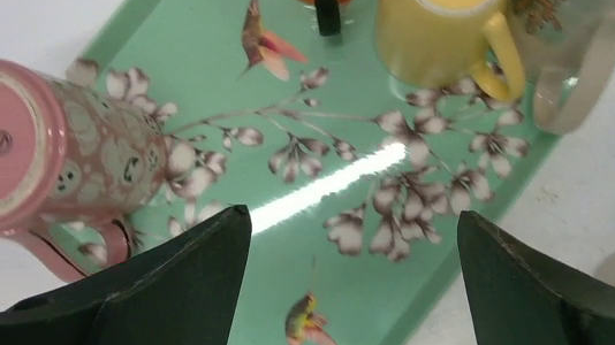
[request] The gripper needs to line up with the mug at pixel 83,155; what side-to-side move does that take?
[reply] left 14.3 cm
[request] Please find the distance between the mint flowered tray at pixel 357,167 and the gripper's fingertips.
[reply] 18.1 cm
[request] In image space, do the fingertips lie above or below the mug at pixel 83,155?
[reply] below
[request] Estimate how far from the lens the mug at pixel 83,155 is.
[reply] 23.3 cm
